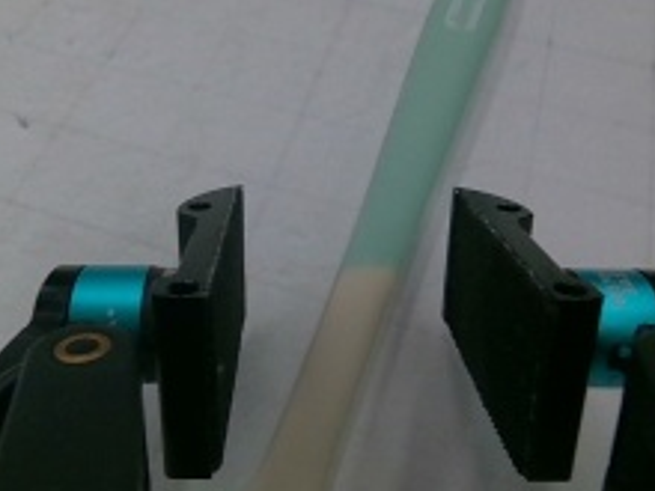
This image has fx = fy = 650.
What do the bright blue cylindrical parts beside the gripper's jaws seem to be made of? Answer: Apparently coloured metal.
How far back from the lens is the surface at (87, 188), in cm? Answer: 12.5
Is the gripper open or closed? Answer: The gripper is open, with a clear gap between its two jaws.
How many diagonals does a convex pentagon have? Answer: A convex pentagon has five diagonals.
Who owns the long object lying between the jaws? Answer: The photo cannot show that.
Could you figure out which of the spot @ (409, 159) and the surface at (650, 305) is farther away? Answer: spot @ (409, 159)
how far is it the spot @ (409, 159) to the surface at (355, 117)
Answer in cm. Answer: 1.6
